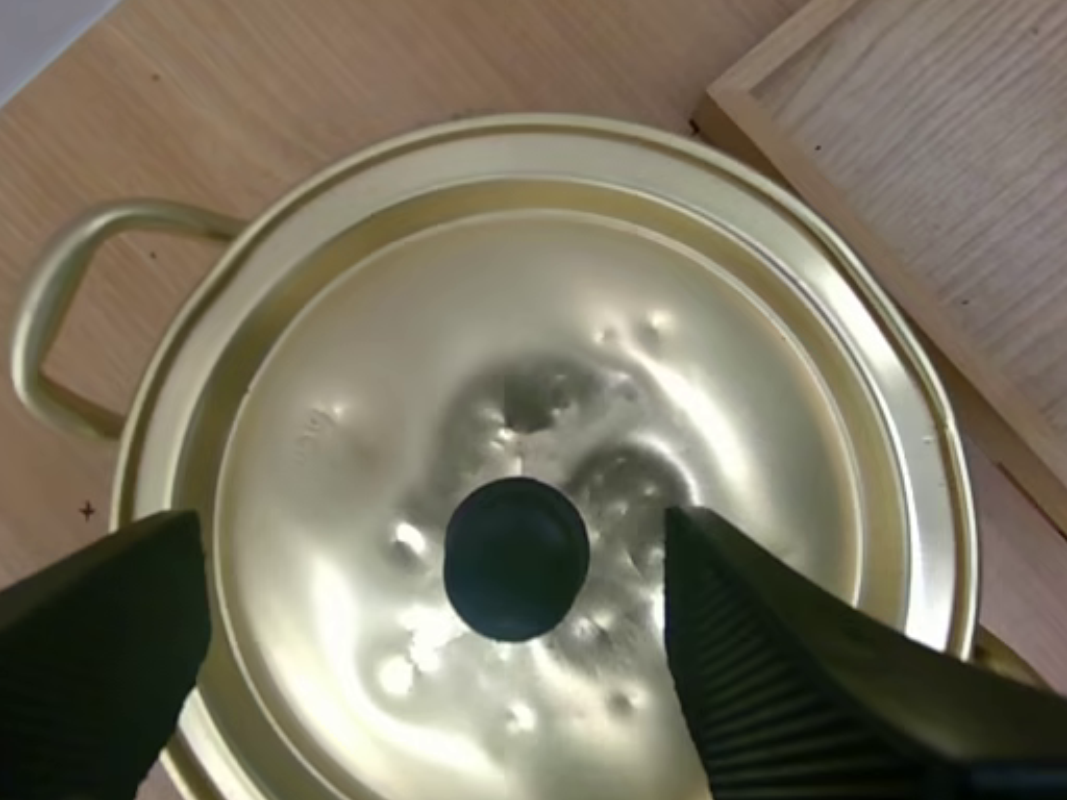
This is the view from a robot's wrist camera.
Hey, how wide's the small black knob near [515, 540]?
Approx. 2.4 cm.
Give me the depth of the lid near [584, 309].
Approx. 16.4 cm.
